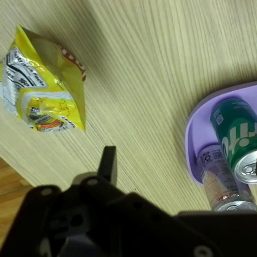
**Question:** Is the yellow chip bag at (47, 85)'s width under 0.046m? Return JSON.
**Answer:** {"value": false}

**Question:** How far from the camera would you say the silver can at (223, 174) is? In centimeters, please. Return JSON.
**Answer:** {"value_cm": 35.5}

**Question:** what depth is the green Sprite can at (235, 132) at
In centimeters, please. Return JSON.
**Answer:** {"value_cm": 30.6}

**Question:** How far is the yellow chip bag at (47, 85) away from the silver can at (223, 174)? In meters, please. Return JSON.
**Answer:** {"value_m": 0.251}

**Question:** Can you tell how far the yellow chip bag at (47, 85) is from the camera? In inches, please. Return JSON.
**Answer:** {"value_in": 9.7}

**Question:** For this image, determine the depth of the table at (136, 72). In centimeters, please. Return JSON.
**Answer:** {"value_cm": 32.7}

